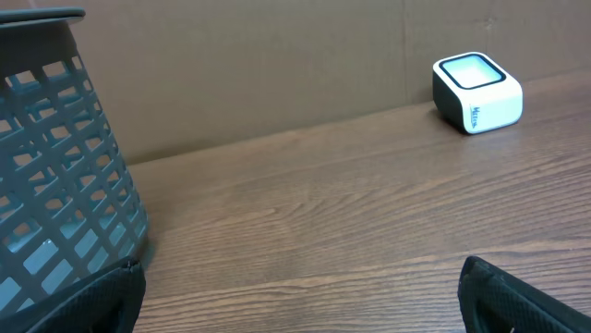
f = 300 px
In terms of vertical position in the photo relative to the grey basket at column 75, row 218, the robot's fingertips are further down.
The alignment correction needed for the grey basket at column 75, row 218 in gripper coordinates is 19.9 cm to the left and 8.6 cm down.
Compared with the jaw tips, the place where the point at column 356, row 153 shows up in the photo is higher.
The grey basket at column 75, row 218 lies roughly 26.2 cm from the fingertips.
